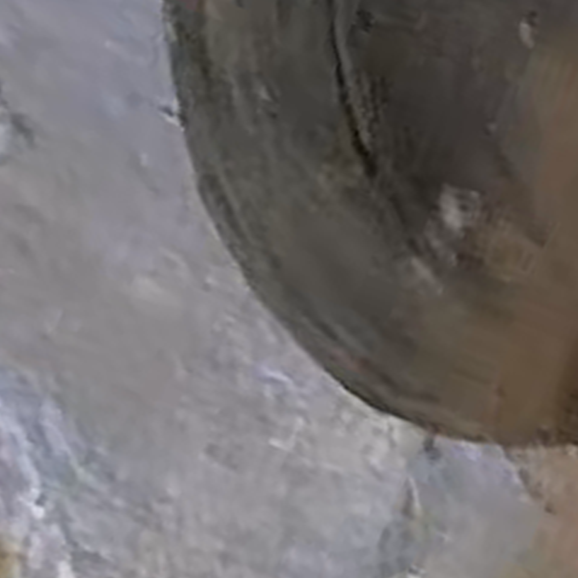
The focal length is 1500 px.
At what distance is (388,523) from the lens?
0.62 metres

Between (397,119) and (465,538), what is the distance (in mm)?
393

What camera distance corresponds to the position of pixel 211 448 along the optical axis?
647 millimetres

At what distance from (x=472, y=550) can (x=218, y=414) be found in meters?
0.12

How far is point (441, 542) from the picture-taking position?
2.025 feet

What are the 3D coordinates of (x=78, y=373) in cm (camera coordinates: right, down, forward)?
(-9.1, 3.6, 66.7)

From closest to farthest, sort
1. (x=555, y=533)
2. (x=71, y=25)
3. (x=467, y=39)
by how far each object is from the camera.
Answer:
(x=467, y=39), (x=555, y=533), (x=71, y=25)

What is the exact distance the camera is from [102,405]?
66.1 centimetres

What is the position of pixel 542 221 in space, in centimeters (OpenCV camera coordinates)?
(4.4, -1.2, 25.8)

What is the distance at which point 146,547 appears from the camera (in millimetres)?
635

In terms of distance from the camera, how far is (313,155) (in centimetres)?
26.8

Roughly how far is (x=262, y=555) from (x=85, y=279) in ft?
0.49

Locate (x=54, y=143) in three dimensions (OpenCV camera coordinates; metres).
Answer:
(-0.108, -0.068, 0.708)

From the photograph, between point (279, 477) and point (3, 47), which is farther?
point (3, 47)

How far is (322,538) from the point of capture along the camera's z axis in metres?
0.62

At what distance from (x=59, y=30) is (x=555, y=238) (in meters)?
0.51

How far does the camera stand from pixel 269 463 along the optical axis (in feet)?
2.10

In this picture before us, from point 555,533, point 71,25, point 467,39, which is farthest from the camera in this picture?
point 71,25

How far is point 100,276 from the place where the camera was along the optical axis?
679 millimetres

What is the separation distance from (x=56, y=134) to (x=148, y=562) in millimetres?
206

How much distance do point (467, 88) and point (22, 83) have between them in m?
0.52

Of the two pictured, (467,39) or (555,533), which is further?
(555,533)

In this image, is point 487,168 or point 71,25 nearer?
point 487,168
